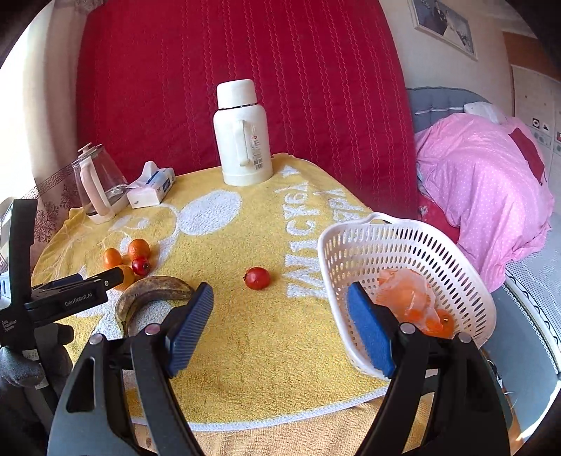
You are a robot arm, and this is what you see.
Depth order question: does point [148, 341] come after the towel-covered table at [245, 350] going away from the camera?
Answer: no
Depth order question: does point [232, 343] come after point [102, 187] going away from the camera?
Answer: no
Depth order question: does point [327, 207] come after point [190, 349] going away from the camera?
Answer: yes
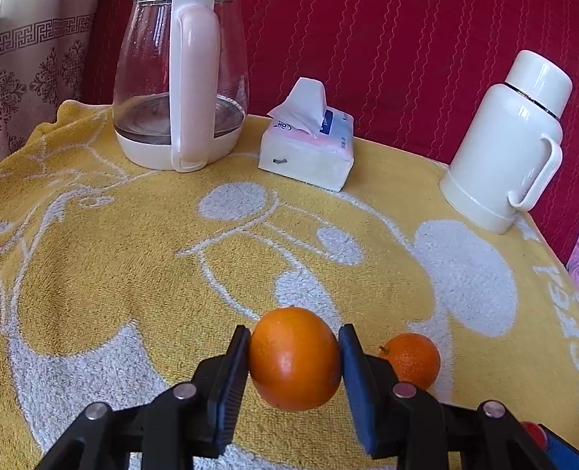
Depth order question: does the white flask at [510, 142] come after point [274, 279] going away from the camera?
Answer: yes
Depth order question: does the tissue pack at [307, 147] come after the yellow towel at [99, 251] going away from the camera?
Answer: yes
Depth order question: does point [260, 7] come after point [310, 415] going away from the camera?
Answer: yes
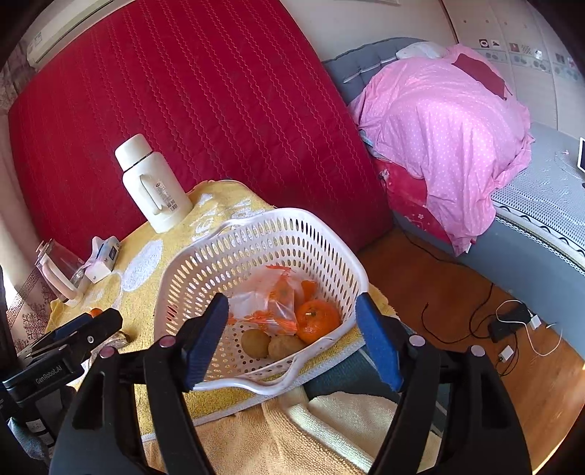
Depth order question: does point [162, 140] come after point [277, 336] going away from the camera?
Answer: yes
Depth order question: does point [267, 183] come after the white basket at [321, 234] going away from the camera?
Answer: yes
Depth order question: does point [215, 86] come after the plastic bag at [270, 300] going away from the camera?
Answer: yes
